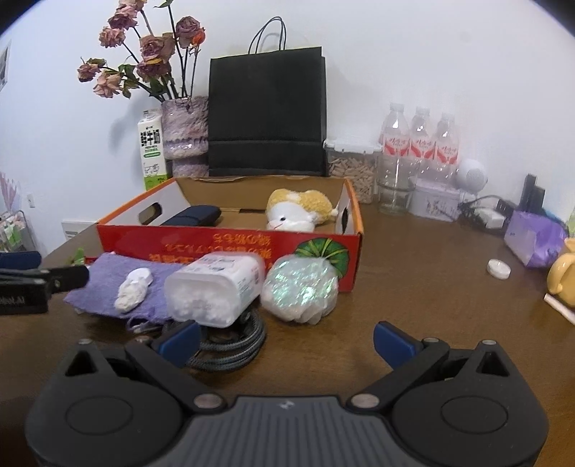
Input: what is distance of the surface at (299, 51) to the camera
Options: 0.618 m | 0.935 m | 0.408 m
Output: 0.408 m
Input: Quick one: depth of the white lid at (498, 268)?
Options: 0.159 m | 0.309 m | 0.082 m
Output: 0.309 m
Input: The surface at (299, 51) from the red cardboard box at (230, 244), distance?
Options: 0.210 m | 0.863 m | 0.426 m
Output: 0.426 m
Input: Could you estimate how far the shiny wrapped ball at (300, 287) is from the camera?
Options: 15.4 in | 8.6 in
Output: 8.6 in
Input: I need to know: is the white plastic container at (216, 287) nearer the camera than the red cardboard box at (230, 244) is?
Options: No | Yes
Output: Yes
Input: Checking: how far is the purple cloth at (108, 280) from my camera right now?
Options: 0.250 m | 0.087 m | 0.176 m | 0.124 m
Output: 0.250 m
